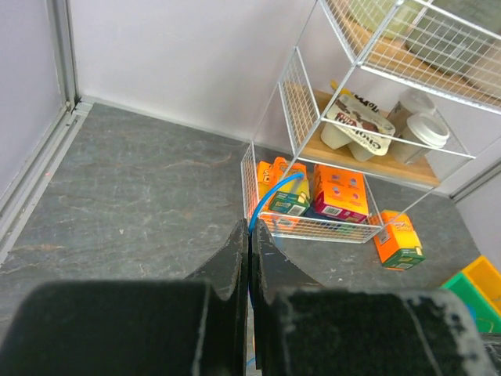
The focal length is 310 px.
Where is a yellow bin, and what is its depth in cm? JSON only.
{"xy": [481, 272], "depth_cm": 74.9}
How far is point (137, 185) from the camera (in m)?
0.625
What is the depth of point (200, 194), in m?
0.665
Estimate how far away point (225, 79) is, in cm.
71.2
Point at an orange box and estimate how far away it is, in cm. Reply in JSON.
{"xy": [340, 188], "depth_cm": 65.3}
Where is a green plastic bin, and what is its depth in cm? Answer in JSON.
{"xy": [488, 320], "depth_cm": 64.8}
